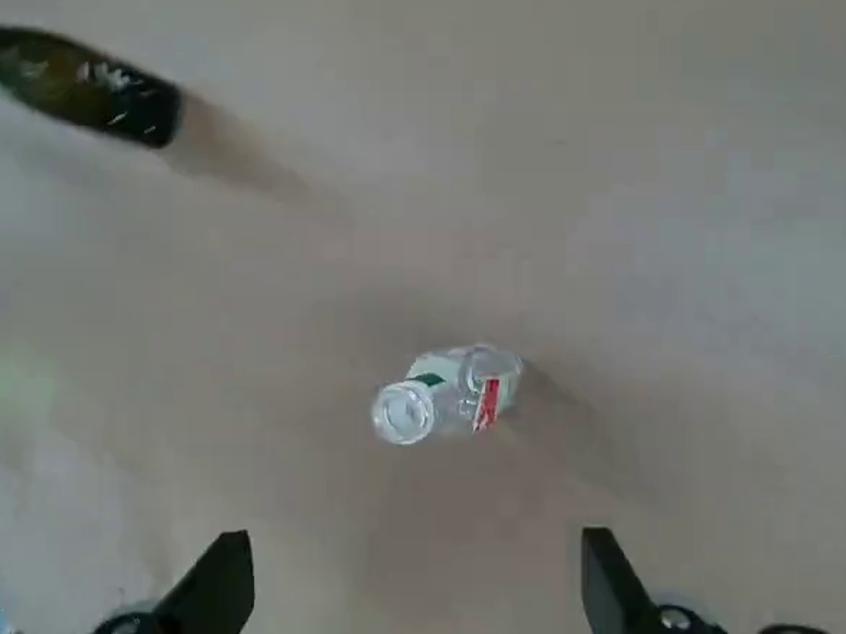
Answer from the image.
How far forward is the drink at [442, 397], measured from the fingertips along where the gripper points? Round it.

approximately 24 centimeters

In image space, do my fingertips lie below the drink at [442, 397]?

yes

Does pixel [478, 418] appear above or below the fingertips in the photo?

above

